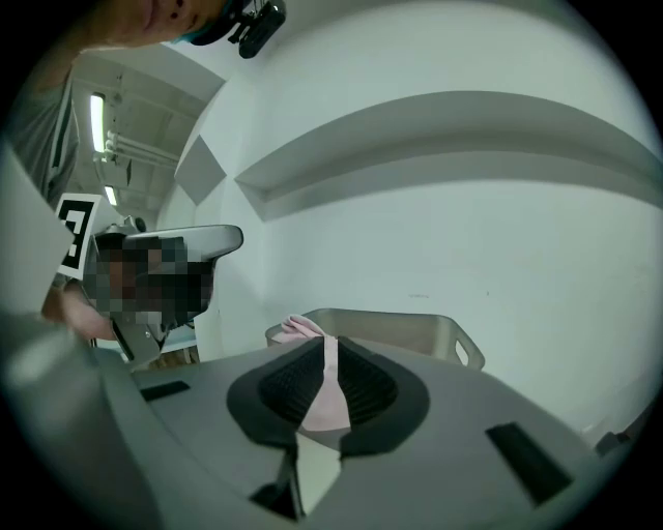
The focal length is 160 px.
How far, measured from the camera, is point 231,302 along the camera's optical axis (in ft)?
1.64

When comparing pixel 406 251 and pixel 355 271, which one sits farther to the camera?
pixel 355 271

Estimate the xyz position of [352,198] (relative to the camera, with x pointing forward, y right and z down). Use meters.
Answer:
(0.448, 0.065, -0.199)

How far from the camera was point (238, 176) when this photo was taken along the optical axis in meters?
0.50

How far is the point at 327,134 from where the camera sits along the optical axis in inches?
13.74

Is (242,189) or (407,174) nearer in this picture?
(407,174)

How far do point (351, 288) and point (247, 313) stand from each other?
0.42 m

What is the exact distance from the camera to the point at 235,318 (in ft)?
1.67

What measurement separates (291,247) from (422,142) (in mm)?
540

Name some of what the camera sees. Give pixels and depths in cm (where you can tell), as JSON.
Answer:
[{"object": "pink clothes", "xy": [300, 327]}, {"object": "basket", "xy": [414, 329], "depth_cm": 34.7}]

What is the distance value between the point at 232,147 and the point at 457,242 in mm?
843

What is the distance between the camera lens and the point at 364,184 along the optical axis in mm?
431

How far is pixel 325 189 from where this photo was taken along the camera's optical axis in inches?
19.40

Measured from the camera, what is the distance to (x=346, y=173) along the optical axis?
0.46m

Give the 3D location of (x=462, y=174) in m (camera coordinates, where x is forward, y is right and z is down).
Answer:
(0.301, 0.340, -0.233)

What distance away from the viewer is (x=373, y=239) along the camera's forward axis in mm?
415

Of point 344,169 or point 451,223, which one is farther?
point 344,169

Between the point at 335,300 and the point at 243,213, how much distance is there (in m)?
0.48
